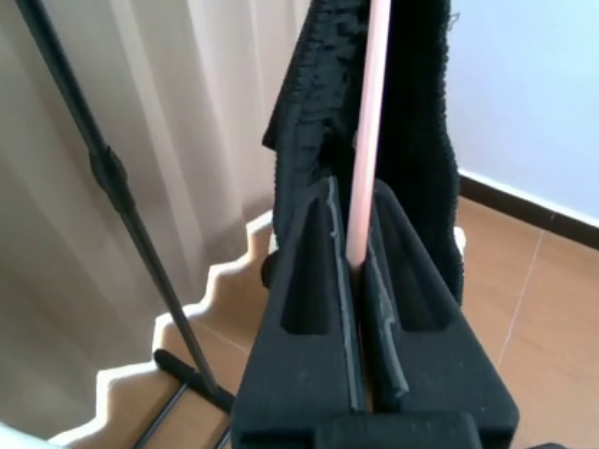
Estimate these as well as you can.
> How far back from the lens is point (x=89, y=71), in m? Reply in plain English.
Point (x=89, y=71) lies at roughly 0.713 m from the camera.
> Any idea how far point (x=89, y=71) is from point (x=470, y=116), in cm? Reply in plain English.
Going straight from point (x=89, y=71) to point (x=470, y=116) covers 102.3 cm.
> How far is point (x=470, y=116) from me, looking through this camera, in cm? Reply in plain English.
Point (x=470, y=116) has a depth from the camera of 132.8 cm.
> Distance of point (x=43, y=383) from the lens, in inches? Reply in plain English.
In this image, the depth of point (x=43, y=383) is roughly 35.3 in.
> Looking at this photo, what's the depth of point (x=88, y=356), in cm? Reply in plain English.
The range from the camera to point (x=88, y=356) is 109.2 cm.
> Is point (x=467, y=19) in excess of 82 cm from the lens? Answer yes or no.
yes
